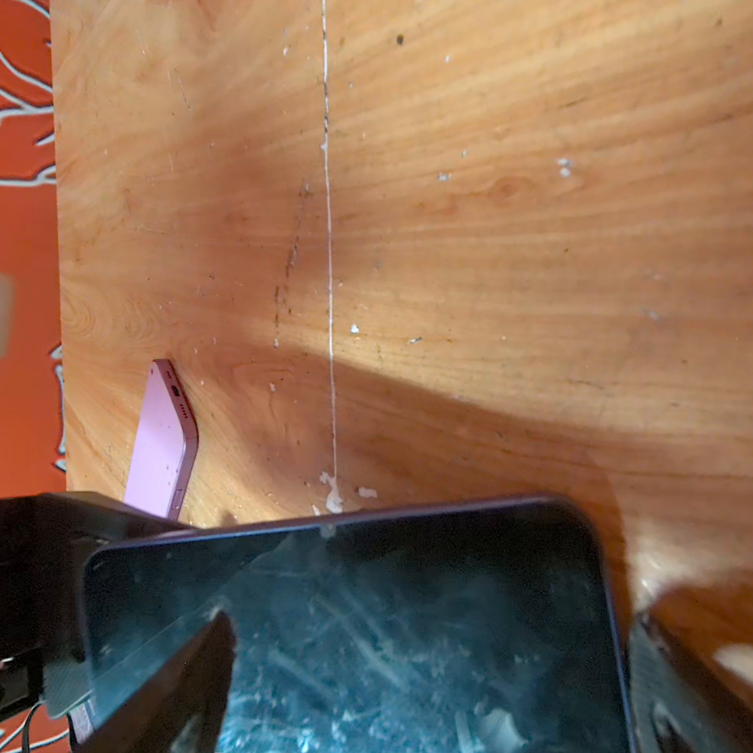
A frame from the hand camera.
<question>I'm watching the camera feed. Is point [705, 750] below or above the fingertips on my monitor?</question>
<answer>below</answer>
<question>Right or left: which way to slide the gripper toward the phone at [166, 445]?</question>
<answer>left</answer>
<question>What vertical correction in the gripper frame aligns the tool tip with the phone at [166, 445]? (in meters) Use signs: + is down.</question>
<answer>0.071</answer>
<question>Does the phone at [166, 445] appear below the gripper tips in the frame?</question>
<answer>no</answer>
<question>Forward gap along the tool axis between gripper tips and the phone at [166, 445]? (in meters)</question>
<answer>0.172</answer>
